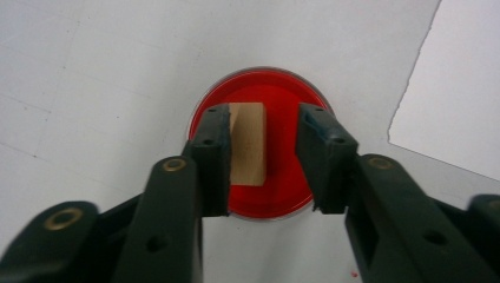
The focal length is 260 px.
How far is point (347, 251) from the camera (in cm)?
13.7
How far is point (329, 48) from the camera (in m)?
0.139
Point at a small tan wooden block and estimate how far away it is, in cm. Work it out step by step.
Pixel: (247, 122)
Edge pixels: (247, 102), (248, 184)
Apparent size = √((248 - 247)² + (184 - 102)²) = 82 px
True size ≈ 3.2 cm
Depth = focal length × true size / apparent size = 260 × 3.2 / 82 = 10.1 cm
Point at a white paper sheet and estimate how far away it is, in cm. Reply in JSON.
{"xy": [445, 126], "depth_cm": 13.1}
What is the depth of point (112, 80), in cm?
15.5
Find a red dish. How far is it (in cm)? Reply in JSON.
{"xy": [269, 85], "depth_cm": 13.1}
